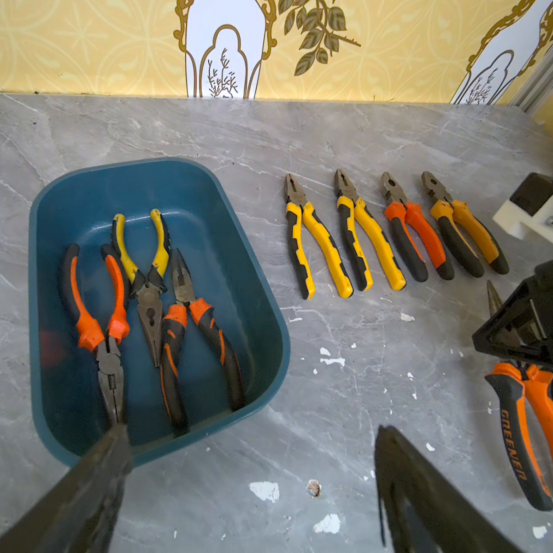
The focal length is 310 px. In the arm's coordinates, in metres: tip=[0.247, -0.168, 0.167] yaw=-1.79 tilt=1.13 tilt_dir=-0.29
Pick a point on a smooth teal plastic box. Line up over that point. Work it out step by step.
Smooth teal plastic box: pixel (248, 286)
Where the gripper would land: (216, 486)
Error right in the picture ~ 0.017 m
Error up in the picture ~ 0.132 m
Picture right, in the arm's axes = (cos(yaw), sin(yaw)) = (cos(-1.79), sin(-1.79)) = (-0.217, -0.976)
Picture up, in the arm's axes = (-sin(yaw), cos(yaw)) = (0.976, -0.217)
Move = error right * picture right + error up * picture up = 0.017 * (-0.217, -0.976) + 0.132 * (0.976, -0.217) = (0.125, -0.045) m
New position = tip + move = (0.247, -0.168) + (0.125, -0.045) = (0.372, -0.213) m
Distance to move = sqrt(0.125**2 + (-0.045)**2) = 0.133 m
Lined up to begin with (within 0.02 m)? 0.133 >= 0.02, so no
